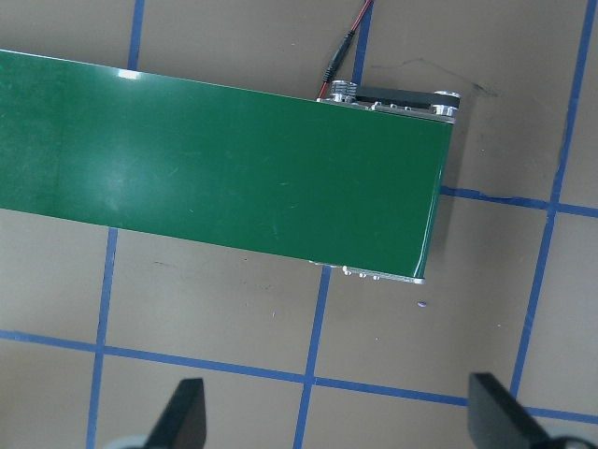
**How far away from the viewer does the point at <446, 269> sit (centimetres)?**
48.8 centimetres

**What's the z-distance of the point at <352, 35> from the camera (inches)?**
18.1 inches

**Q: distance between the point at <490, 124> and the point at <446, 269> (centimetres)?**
16.6 centimetres

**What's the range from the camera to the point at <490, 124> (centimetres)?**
47.1 centimetres

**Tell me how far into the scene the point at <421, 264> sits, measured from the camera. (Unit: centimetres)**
41.7 centimetres

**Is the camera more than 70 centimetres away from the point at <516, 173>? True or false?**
False

